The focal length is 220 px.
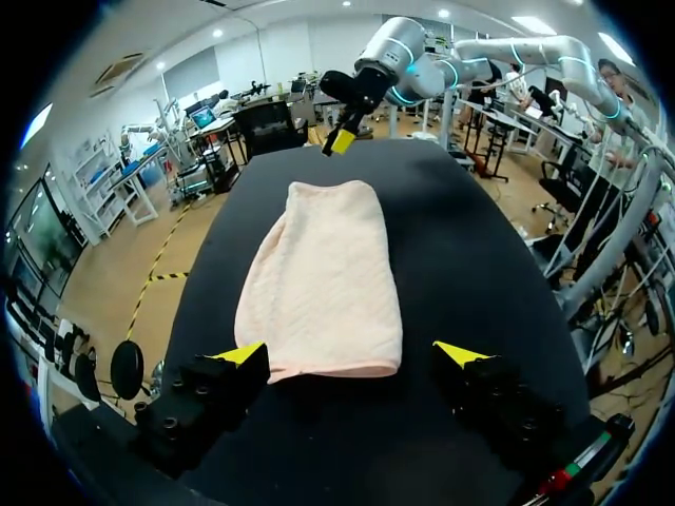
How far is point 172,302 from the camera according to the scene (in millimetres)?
1153

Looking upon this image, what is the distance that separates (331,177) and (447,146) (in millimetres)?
2196

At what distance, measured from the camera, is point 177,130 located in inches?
62.42

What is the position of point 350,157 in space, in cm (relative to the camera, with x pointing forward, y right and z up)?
(60.9, 1.3, 30.5)

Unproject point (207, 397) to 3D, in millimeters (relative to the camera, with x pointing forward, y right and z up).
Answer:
(54, -46, -46)

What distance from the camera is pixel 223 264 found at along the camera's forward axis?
0.367 m

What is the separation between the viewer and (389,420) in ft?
0.663

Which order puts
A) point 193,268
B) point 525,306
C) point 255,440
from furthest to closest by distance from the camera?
point 193,268
point 525,306
point 255,440

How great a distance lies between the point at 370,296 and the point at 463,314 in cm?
13.8

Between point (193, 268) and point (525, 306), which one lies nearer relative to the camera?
point (525, 306)

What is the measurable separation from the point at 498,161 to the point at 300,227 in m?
2.418

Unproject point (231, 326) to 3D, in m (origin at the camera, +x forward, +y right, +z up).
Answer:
(0.285, -0.167, -0.095)

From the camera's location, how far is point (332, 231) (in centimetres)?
36.8

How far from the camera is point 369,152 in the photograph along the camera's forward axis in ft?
2.070

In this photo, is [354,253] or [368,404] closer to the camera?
[368,404]

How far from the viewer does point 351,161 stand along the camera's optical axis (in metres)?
0.590

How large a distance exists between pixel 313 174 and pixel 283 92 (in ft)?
10.857

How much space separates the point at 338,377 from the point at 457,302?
7.70 inches

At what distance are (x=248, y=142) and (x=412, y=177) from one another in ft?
5.227

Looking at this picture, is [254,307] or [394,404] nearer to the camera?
[394,404]

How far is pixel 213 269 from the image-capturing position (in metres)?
0.360

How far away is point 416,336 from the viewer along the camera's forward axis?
0.267 meters

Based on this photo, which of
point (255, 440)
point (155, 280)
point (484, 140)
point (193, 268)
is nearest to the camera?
point (255, 440)
